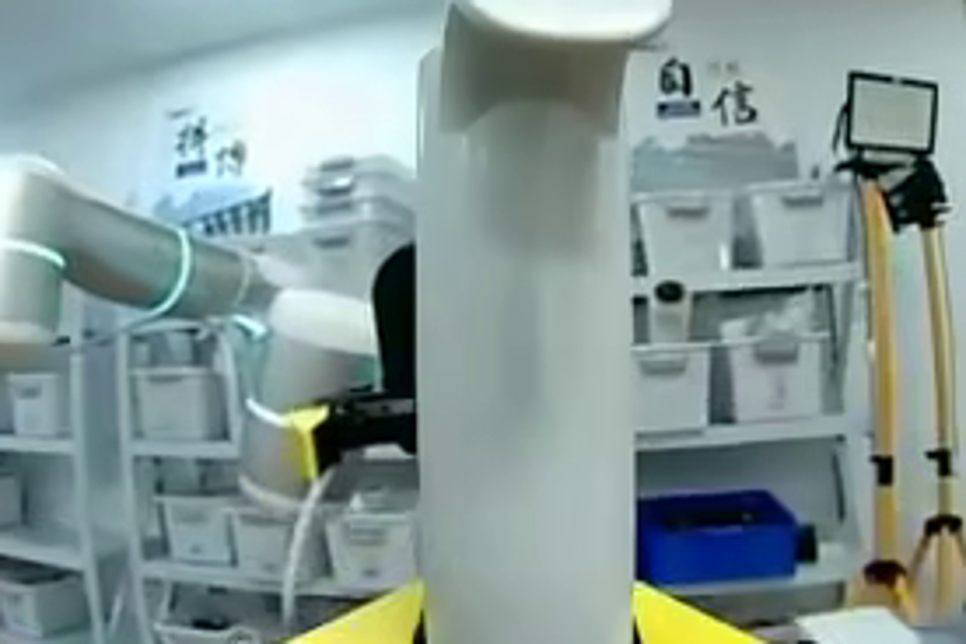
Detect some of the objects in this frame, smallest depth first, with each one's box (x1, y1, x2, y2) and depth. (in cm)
1. blue plastic bin: [637, 490, 802, 588], 182.6 cm
2. white storage bin: [634, 343, 714, 434], 188.4 cm
3. white storage bin: [721, 332, 826, 424], 190.9 cm
4. white storage bin: [326, 500, 416, 592], 194.4 cm
5. white storage bin: [746, 182, 850, 266], 194.7 cm
6. white storage bin: [231, 504, 326, 581], 202.5 cm
7. white storage bin: [634, 192, 735, 276], 203.2 cm
8. white storage bin: [301, 214, 413, 298], 214.6 cm
9. white storage bin: [158, 494, 234, 567], 219.5 cm
10. white storage bin: [133, 368, 228, 441], 219.5 cm
11. white storage bin: [7, 371, 70, 438], 224.7 cm

